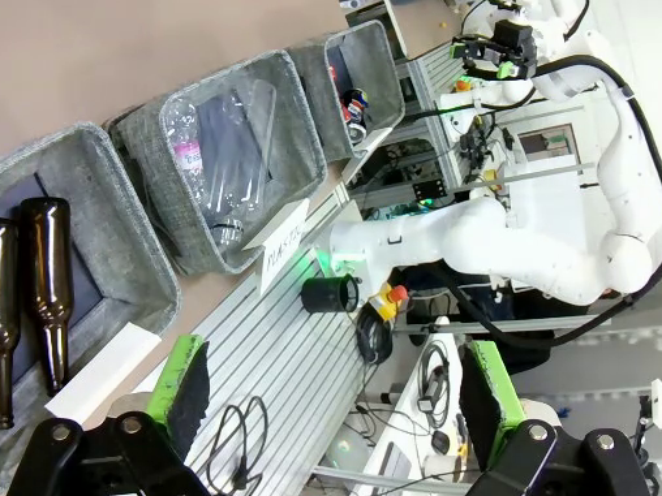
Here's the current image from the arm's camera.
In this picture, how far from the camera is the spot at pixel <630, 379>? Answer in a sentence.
The spot at pixel <630, 379> appears at a camera distance of 272.0 cm.

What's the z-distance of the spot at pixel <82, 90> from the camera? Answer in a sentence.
The spot at pixel <82, 90> has a depth from the camera of 47.9 cm.

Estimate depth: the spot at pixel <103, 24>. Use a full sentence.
The distance between the camera and the spot at pixel <103, 24> comes out to 50.2 cm.

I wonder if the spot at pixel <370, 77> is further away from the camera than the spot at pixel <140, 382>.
Yes.

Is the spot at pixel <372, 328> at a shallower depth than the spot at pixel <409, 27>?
Yes.

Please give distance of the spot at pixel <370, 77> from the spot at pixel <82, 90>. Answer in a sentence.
The straight-line distance between the spot at pixel <370, 77> and the spot at pixel <82, 90> is 67.8 cm.

